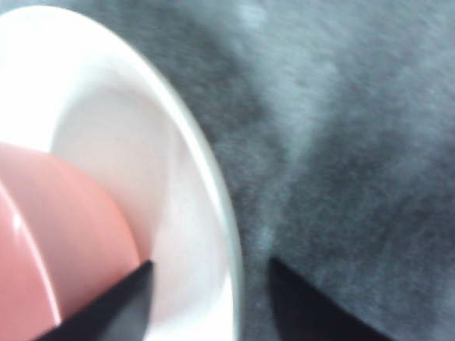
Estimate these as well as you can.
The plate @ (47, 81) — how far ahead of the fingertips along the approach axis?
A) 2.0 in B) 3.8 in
A

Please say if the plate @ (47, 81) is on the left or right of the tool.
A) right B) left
B

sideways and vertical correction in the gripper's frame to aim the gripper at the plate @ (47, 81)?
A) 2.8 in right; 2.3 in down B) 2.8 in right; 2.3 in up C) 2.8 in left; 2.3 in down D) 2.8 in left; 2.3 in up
D

